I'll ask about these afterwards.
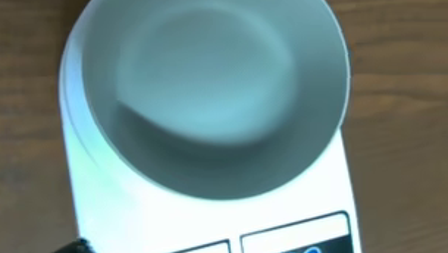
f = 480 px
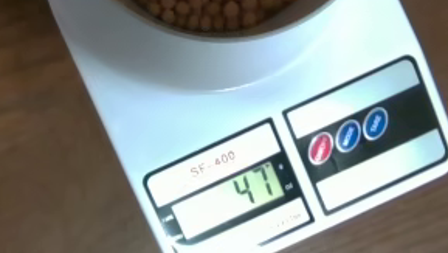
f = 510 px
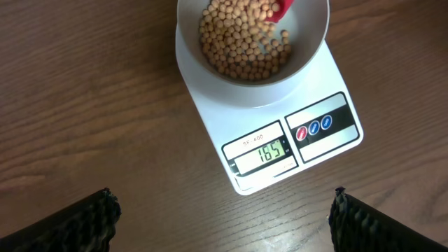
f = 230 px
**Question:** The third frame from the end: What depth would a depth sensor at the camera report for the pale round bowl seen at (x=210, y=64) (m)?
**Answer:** 0.259

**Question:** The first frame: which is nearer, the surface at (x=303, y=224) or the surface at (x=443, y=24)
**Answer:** surface at (x=303, y=224)

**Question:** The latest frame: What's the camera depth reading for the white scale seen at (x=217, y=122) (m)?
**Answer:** 0.238

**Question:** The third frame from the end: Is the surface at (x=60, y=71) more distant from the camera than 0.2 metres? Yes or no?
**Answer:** Yes.

